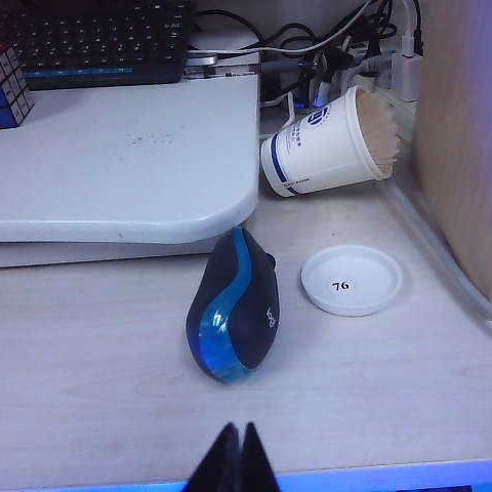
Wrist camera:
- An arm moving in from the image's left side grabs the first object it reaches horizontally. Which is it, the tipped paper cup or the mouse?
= the mouse
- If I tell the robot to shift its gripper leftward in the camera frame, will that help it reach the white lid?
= no
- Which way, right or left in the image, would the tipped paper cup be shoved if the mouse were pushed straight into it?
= right
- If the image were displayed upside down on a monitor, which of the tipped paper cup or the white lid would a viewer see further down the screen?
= the tipped paper cup
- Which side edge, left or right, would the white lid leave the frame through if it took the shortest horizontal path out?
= right
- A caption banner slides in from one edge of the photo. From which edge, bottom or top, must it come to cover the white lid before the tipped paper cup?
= bottom
